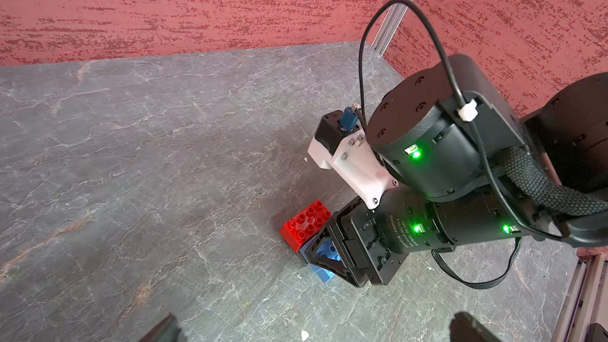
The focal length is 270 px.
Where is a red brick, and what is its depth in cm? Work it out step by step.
Position in the image: (306, 224)
Endpoints: (287, 242), (324, 205)
Size in the image = sqrt((324 - 287)^2 + (242 - 205)^2) = 52 px
Physical size ≈ 6.5 cm
Depth = focal length * physical size / size in the image = 270 * 6.5 / 52 = 33.8 cm
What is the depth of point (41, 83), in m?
0.357
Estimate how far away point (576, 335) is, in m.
0.443
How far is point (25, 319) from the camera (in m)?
0.228
